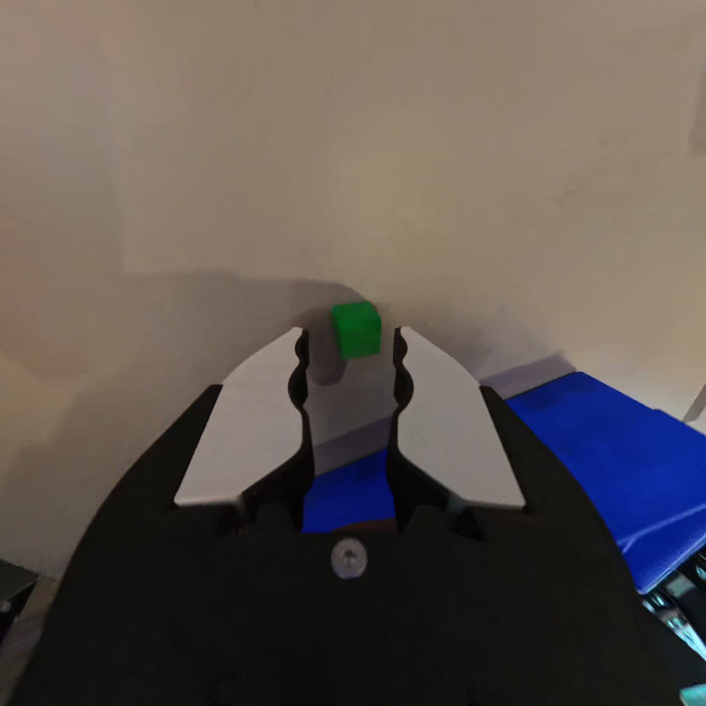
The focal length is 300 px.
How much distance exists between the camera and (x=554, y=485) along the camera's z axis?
65mm

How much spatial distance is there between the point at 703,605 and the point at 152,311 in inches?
147.04

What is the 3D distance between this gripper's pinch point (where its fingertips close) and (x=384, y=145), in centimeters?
7.8

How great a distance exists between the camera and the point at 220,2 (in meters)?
0.088

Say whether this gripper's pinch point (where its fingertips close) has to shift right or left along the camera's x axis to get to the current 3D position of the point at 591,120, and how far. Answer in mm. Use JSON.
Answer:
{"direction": "right", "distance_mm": 108}

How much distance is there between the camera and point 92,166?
99 millimetres

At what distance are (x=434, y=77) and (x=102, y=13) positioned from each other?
0.105 meters

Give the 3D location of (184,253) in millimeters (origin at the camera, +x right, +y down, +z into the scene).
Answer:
(-68, -40, 120)

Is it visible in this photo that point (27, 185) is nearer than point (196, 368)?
Yes

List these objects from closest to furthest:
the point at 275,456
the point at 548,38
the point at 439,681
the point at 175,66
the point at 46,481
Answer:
the point at 439,681
the point at 275,456
the point at 175,66
the point at 548,38
the point at 46,481

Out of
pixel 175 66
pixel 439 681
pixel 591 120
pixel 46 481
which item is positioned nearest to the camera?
pixel 439 681

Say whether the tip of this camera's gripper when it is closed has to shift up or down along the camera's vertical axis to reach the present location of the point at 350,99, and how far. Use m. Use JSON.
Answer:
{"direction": "up", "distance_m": 0.083}

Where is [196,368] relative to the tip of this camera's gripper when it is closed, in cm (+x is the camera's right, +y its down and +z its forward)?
(-7.8, 1.8, 0.5)

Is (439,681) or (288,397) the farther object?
(288,397)

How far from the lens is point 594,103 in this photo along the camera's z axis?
13.0 cm

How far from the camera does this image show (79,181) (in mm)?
101

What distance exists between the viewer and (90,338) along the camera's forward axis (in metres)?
0.128

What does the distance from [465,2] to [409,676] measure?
177mm

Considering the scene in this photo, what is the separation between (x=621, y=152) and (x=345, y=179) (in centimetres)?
13.9

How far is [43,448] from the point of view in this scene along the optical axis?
0.150m

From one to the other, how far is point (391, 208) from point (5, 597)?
0.447 metres

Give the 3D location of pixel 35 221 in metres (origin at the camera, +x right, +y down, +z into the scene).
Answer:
(-0.110, -0.046, 0.103)

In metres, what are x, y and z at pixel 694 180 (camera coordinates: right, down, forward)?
(0.190, -0.096, 0.165)

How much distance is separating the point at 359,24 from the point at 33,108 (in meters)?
0.105

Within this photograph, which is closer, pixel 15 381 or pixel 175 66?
pixel 175 66

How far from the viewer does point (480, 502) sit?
0.202 ft

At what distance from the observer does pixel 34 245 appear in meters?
0.106
